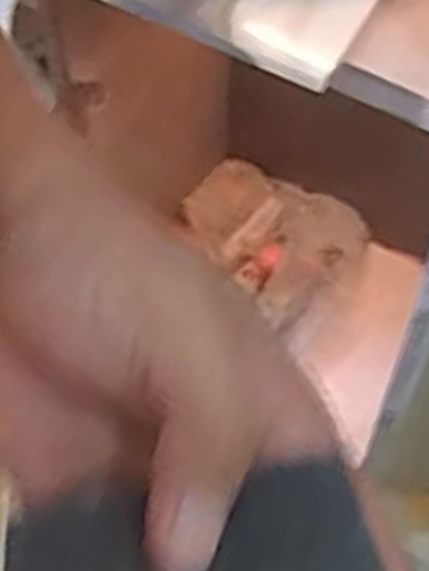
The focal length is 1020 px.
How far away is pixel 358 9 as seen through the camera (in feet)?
2.521

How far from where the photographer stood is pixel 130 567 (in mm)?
236

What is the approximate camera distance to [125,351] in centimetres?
23.8

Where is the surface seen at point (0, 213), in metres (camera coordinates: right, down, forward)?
(-0.057, -0.019, 0.274)

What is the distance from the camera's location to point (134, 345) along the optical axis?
9.27 inches

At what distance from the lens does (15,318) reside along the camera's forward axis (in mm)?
264

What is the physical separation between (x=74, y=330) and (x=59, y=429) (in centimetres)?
3.9

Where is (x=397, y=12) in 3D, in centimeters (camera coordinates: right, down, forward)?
(14.7, -21.9, 79.1)

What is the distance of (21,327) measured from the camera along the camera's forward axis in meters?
0.264

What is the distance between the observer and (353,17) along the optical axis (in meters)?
0.768

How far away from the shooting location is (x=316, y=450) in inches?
10.01

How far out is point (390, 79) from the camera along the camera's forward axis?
75.6 centimetres

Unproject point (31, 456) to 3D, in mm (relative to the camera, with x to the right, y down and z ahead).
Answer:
(-49, 45, 288)

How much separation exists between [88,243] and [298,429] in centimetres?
6.8
